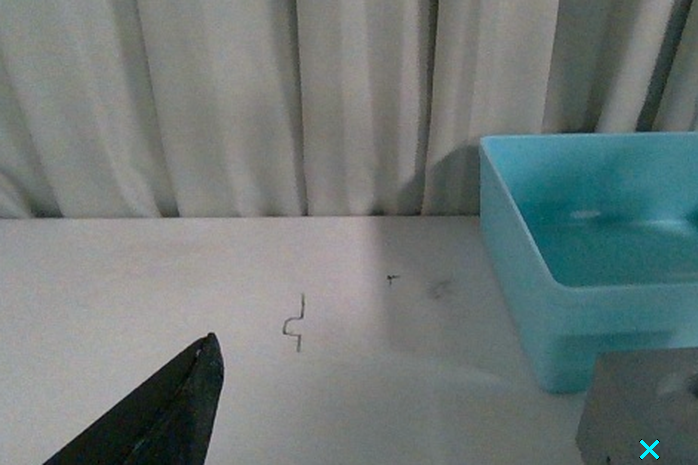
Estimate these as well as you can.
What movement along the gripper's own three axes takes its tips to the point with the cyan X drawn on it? right 11.7 cm; down 17.5 cm; forward 11.8 cm
